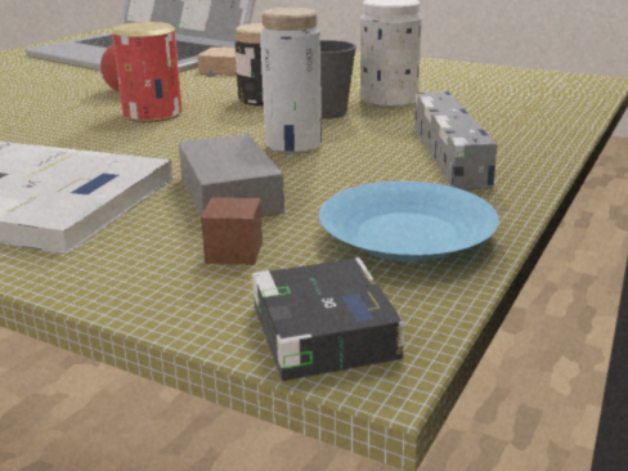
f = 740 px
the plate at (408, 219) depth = 24.8 inches.
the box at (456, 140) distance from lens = 27.1 inches.
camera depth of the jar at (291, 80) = 29.7 inches.
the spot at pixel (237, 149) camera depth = 27.4 inches.
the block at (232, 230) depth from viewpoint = 22.0 inches.
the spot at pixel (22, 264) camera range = 22.8 inches.
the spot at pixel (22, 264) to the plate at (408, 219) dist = 12.3 inches.
